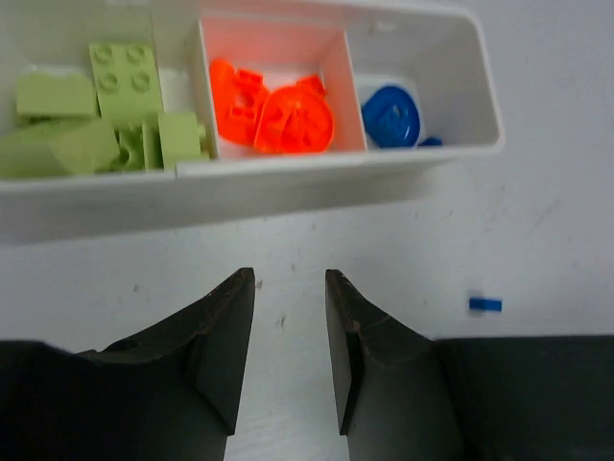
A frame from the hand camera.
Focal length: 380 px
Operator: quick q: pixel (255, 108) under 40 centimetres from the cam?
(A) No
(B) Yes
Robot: (B)
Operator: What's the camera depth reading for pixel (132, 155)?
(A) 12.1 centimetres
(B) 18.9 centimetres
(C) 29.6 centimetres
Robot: (B)
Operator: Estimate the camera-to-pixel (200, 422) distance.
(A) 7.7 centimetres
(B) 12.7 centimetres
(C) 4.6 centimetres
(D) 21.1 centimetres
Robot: (A)
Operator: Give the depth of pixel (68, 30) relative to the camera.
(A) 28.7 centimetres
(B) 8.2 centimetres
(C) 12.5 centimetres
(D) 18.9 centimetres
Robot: (D)
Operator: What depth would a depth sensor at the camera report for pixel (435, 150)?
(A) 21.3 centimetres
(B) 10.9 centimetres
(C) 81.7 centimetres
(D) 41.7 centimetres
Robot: (A)
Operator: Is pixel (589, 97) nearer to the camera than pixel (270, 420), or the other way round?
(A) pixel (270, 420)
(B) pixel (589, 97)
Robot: (A)
